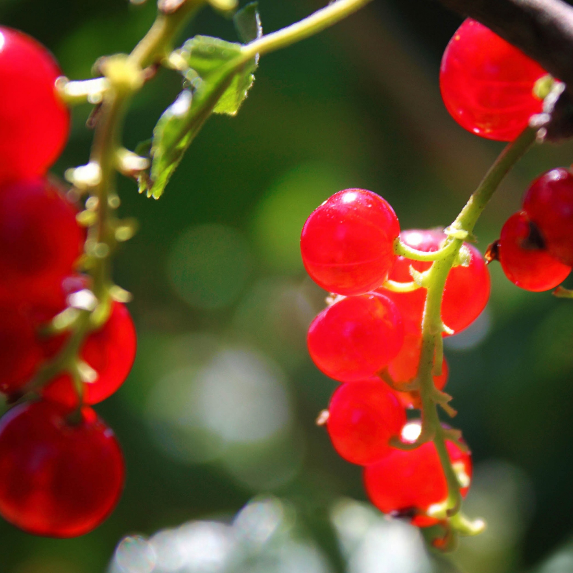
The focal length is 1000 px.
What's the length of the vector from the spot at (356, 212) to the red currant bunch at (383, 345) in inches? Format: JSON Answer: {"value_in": 0.5}
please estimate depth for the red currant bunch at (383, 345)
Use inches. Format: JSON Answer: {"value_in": 3.7}
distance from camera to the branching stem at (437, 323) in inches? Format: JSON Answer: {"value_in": 3.5}
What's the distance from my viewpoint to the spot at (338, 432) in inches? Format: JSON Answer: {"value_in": 3.9}
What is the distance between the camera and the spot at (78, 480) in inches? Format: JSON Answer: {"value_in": 3.3}
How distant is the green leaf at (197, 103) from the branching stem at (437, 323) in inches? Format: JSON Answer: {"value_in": 1.1}
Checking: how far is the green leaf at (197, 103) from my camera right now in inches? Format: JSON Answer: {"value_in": 3.3}
